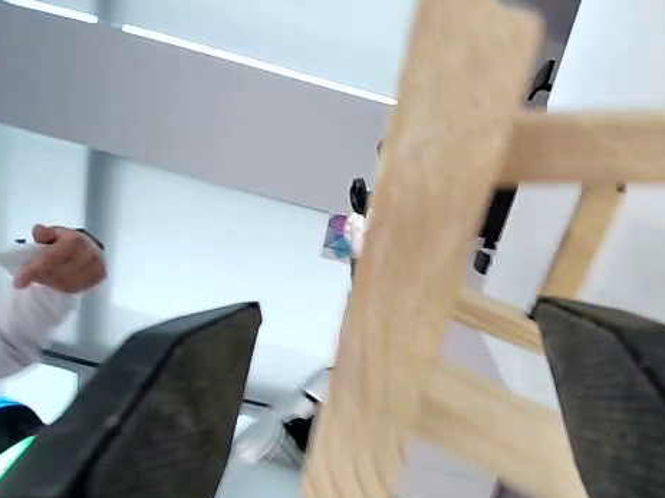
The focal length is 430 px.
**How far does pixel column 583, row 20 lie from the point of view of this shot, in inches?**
About 26.4 in

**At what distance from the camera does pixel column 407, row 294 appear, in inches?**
About 4.2 in

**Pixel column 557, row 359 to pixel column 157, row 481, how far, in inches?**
About 3.0 in

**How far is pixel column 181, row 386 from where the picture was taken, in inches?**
About 2.7 in

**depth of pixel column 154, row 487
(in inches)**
About 2.4 in

